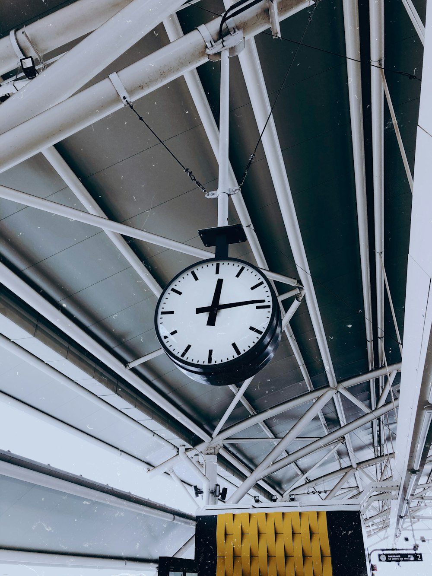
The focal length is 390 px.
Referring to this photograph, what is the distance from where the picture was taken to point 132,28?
204cm

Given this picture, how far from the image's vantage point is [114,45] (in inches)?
81.0

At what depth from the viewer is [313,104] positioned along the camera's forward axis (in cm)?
430

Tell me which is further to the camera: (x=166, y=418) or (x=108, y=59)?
(x=166, y=418)

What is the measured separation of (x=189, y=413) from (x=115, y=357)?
133 inches

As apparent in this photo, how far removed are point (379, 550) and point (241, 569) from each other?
1374 centimetres

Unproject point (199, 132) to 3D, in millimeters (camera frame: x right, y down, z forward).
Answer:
(-175, -1676, 4219)

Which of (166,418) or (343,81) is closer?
(343,81)

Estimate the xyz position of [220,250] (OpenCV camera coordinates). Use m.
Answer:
(0.04, -0.26, 2.77)

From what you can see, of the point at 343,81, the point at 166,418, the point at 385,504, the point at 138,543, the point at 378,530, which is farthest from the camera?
the point at 378,530

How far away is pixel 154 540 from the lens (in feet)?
42.9

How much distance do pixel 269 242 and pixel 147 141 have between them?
2.47 m

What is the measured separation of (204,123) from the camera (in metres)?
3.96

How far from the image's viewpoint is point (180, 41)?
90.4 inches

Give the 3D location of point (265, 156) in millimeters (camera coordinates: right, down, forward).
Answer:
(588, -1574, 4691)

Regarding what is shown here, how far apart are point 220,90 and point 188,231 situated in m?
2.37

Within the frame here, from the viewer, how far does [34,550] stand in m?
8.64

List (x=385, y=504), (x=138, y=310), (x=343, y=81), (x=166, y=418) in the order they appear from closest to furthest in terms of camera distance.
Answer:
(x=343, y=81) → (x=138, y=310) → (x=166, y=418) → (x=385, y=504)

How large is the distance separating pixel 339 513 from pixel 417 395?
2048 millimetres

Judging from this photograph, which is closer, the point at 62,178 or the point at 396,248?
the point at 62,178

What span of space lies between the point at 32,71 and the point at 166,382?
6419mm

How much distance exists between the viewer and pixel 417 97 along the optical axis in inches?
172

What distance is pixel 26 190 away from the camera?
4230 mm
